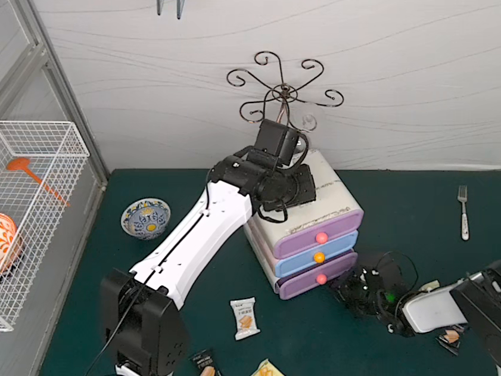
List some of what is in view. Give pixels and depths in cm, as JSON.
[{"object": "yellow cookie packet", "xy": [267, 375], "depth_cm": 85.8}, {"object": "black cookie packet", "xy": [208, 375], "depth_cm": 85.7}, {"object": "blue patterned bowl", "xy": [139, 216], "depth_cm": 109.5}, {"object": "metal fork", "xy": [463, 189], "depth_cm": 119.8}, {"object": "orange spatula", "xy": [21, 163], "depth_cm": 79.5}]
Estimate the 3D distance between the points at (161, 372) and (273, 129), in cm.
37.1
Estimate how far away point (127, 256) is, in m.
1.05
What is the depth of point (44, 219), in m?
0.68
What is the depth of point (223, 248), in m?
0.59
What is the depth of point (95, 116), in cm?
110.2
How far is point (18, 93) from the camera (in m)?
0.83
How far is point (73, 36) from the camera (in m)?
0.94
